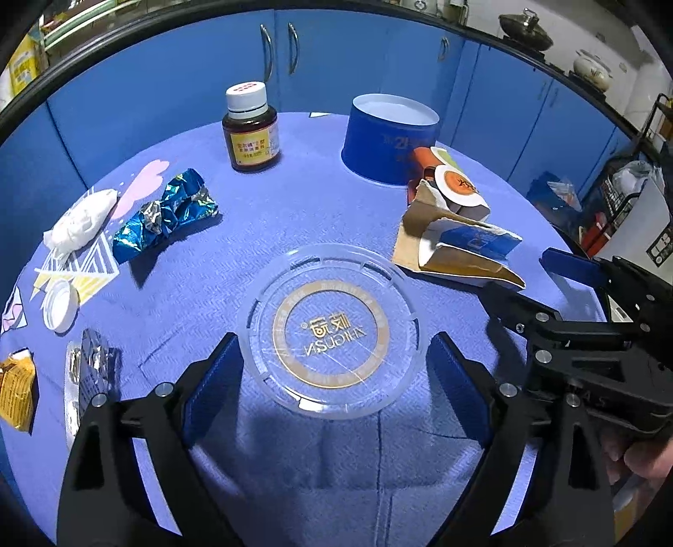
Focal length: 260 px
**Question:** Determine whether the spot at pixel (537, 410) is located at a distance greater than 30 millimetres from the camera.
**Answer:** yes

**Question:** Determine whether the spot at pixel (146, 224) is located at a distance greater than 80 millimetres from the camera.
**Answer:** yes

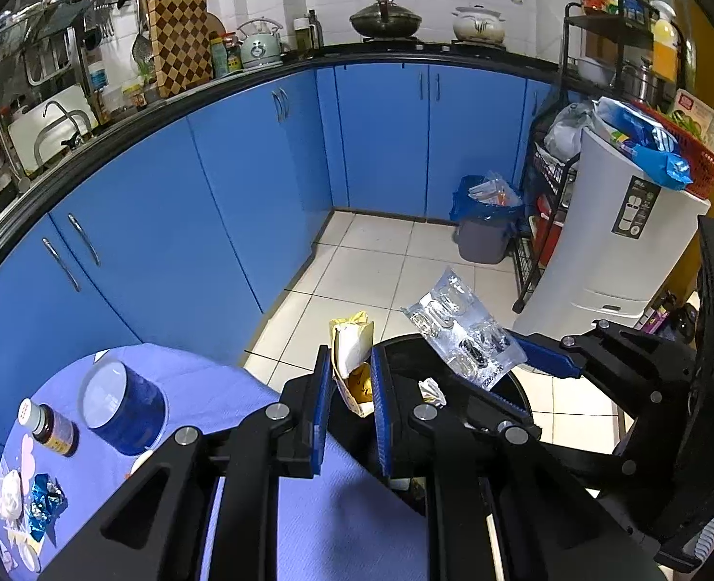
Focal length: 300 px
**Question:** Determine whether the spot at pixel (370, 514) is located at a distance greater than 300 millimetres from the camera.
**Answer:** no

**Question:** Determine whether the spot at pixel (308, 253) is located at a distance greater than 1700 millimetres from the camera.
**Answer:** no

